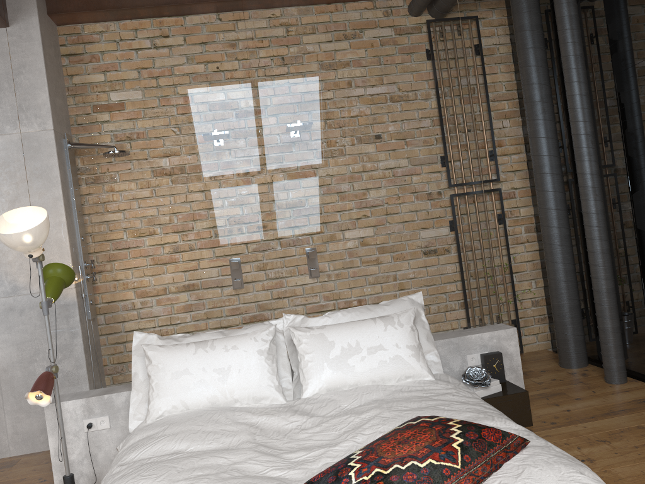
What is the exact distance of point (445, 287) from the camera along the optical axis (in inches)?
144

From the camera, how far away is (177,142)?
11.3 ft

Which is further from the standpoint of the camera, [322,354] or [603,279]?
[603,279]

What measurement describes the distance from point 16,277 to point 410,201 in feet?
9.09

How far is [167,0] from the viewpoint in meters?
3.45

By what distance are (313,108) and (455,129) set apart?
0.95 meters

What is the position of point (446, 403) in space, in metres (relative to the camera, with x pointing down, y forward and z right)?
(0.72, 2.49, 0.55)

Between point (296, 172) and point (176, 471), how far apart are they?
1.97 m

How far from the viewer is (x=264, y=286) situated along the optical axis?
3.50 metres

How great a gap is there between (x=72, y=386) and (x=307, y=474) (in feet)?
6.45

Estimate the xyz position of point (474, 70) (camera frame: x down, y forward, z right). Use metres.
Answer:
(-1.45, 4.72, 1.28)

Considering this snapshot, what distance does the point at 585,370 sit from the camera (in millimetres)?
4077

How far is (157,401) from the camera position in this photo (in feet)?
9.19

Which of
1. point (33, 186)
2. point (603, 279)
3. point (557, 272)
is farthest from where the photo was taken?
point (557, 272)

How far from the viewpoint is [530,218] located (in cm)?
484

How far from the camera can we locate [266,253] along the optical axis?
3502mm

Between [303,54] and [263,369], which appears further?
[303,54]

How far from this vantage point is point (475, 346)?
11.3ft

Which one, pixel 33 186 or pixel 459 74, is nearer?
pixel 33 186

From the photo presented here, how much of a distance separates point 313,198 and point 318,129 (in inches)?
17.4

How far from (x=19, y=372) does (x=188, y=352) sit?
1.76 m

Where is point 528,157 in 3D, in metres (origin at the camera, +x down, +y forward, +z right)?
(-0.72, 4.81, 1.78)

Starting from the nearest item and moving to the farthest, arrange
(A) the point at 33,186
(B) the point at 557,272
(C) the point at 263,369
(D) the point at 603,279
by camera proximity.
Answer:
(C) the point at 263,369 < (A) the point at 33,186 < (D) the point at 603,279 < (B) the point at 557,272
